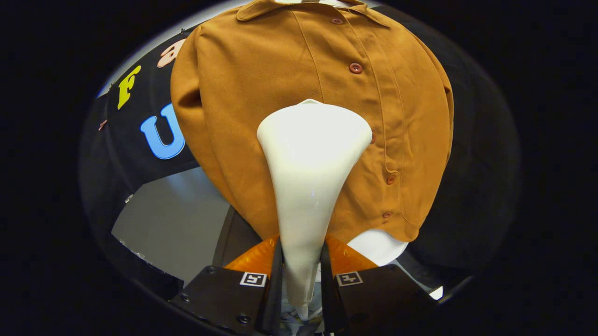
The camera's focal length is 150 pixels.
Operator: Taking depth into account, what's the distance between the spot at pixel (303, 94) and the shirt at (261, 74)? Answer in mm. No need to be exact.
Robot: 52
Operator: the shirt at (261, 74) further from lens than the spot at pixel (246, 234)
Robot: no
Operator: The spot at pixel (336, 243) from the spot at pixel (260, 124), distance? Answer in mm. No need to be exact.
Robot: 147
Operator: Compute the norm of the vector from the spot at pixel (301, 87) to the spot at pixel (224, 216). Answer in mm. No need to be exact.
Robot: 191
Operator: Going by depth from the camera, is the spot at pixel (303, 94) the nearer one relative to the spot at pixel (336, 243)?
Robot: no
